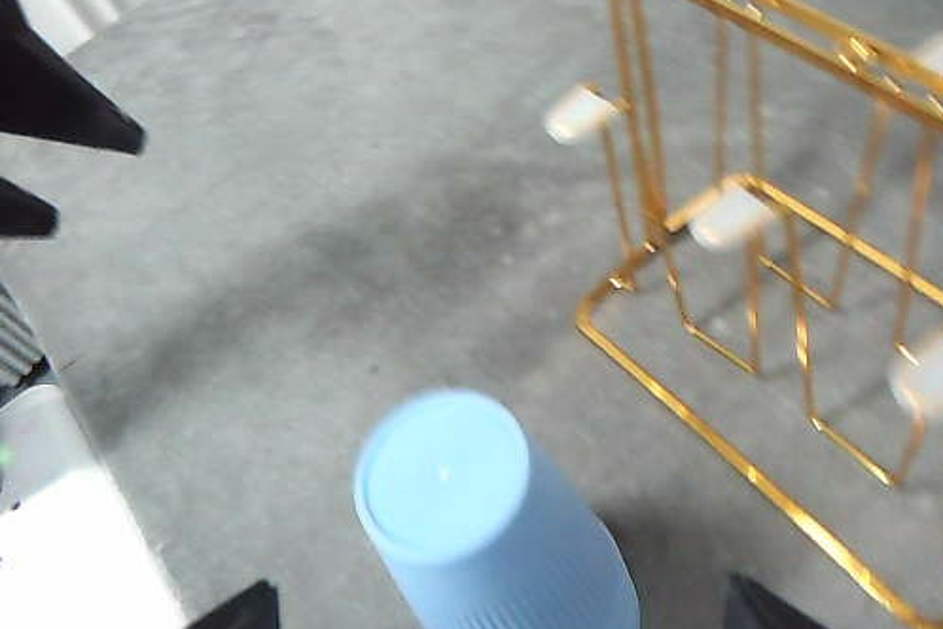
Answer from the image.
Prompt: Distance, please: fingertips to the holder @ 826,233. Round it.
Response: About 15in.

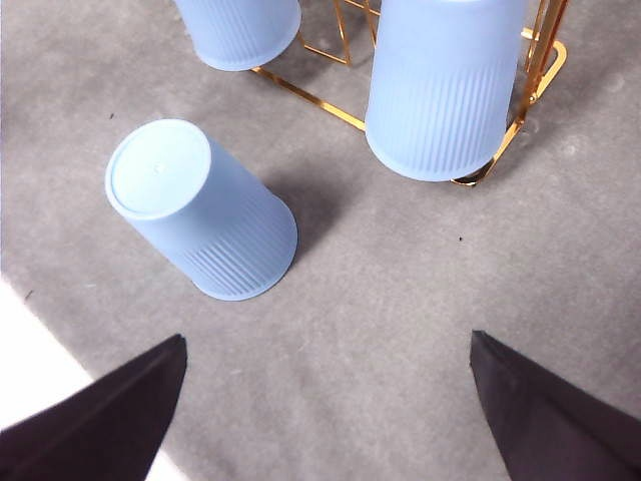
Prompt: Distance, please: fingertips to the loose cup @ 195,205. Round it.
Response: About 5in.

